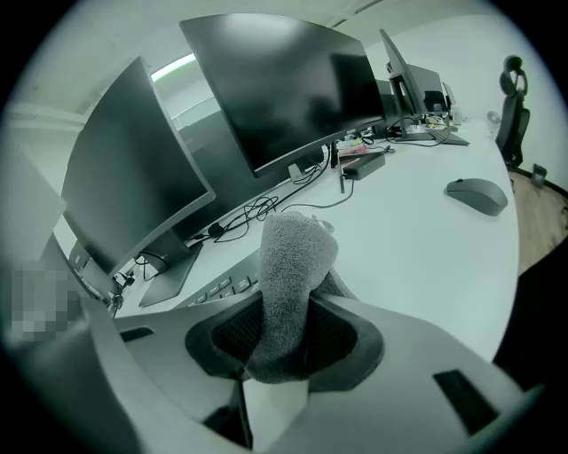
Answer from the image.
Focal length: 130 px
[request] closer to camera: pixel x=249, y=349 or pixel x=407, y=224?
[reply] pixel x=249, y=349
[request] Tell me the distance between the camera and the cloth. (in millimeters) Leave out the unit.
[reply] 98
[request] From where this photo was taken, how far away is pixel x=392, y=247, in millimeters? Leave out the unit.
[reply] 130
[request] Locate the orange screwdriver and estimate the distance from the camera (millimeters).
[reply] no orange screwdriver in this image
